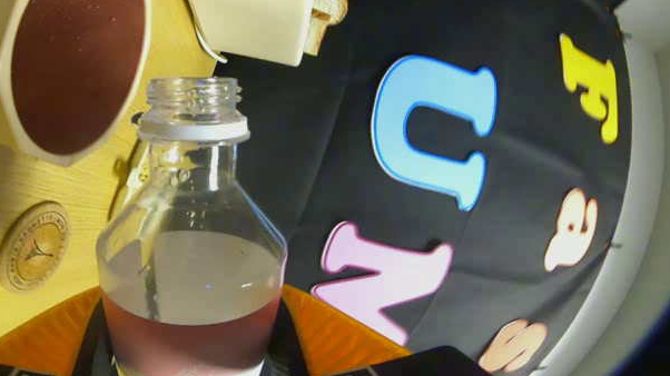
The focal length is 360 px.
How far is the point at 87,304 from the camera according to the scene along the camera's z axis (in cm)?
10.4

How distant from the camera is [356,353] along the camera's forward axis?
0.332 feet

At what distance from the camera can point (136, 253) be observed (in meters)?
0.090

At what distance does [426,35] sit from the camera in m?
0.738

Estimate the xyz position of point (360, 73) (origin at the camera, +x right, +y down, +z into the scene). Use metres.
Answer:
(0.060, -0.254, 0.701)

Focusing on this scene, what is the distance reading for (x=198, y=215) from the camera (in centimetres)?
9.8

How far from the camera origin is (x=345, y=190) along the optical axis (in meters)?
0.695

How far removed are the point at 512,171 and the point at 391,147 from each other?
326 millimetres

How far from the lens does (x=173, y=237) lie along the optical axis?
9.3cm

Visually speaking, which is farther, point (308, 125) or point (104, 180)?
point (308, 125)

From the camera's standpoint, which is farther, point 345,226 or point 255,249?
point 345,226

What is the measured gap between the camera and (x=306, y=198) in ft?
2.234

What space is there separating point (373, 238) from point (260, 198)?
23.7 centimetres

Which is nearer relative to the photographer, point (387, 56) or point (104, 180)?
point (104, 180)

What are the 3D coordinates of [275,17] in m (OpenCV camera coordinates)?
(-0.055, -0.217, 0.364)

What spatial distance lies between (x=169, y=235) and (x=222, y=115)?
42mm

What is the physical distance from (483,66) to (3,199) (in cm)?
89.3

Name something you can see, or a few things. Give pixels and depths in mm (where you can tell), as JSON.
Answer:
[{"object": "small round wooden coaster", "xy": [33, 246], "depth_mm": 212}, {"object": "clear plastic bottle", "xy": [190, 256]}]
